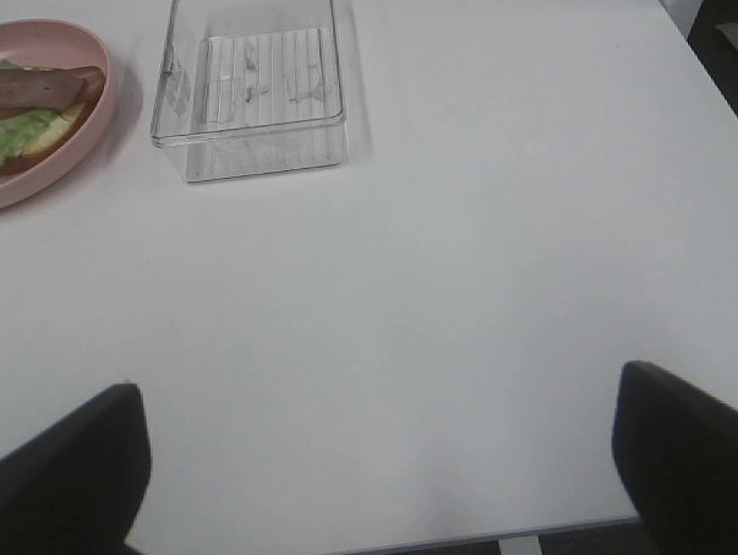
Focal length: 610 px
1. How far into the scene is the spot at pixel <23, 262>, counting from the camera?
approx. 41.8 centimetres
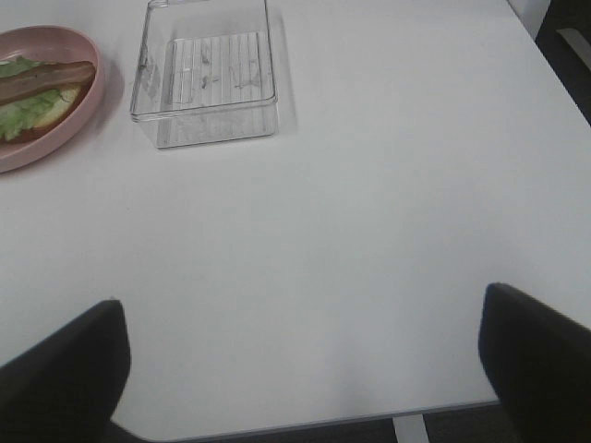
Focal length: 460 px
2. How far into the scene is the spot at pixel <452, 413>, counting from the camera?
approx. 29.7 centimetres
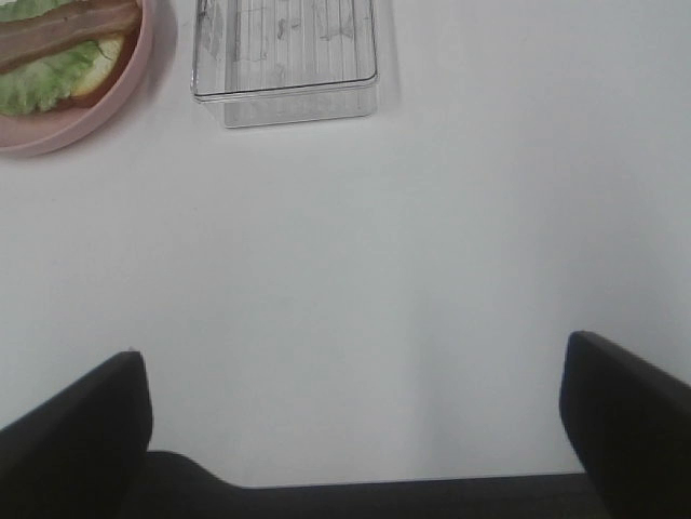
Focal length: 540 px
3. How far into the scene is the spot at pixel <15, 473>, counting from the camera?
approx. 7.5 centimetres
